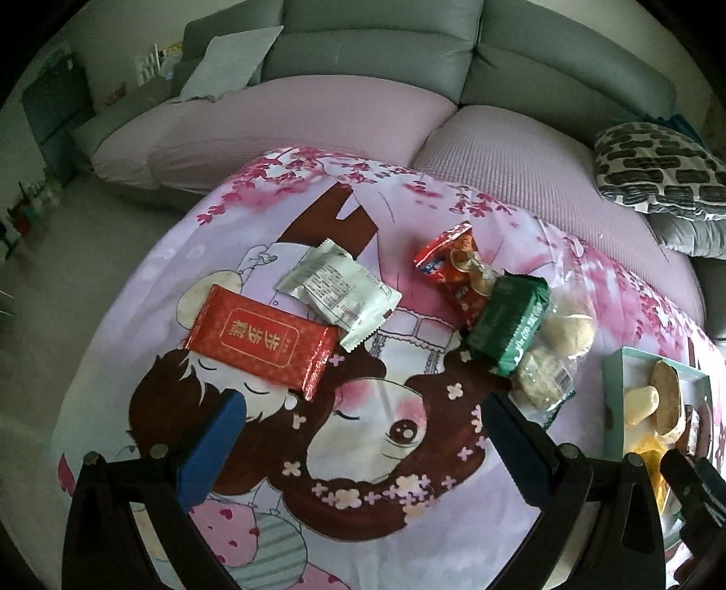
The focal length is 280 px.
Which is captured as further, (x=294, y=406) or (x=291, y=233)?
(x=291, y=233)

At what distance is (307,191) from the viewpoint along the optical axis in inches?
11.83

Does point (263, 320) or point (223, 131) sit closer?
point (263, 320)

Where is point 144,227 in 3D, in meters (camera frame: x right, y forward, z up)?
(-0.884, 0.843, 0.346)

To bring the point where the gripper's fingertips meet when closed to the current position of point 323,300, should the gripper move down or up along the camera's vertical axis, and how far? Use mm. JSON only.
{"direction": "up", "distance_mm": 44}

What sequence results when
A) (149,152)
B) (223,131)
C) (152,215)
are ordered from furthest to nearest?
(152,215) → (149,152) → (223,131)

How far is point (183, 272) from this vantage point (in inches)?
9.43

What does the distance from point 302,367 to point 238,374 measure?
5.3 centimetres

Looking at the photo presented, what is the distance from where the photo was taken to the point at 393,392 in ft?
0.654

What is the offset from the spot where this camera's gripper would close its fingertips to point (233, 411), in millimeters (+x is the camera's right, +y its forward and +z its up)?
(-49, -37, -3)

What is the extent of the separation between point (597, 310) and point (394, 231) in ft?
0.824

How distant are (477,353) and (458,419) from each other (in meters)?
0.054

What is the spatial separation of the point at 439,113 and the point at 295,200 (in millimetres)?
551

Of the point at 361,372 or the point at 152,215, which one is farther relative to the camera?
the point at 152,215

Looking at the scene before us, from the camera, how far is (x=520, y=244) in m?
0.273

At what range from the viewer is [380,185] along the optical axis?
314 mm

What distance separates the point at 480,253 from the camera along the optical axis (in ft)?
0.872

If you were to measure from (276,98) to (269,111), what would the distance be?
0.101 meters

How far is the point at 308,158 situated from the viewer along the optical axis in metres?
0.350

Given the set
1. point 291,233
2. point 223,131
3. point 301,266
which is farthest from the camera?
point 223,131

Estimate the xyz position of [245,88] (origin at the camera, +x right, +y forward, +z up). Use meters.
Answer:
(-0.411, 0.681, 0.790)

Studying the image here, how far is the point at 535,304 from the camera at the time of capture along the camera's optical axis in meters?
0.178

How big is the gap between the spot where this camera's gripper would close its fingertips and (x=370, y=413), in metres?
0.073

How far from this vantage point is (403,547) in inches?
5.52

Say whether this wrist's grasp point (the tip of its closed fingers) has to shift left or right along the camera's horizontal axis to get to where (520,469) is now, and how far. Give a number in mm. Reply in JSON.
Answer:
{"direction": "right", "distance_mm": 53}

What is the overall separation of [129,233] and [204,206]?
3.243 ft

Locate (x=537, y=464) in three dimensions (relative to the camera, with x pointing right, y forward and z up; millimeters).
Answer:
(53, 62, -46)
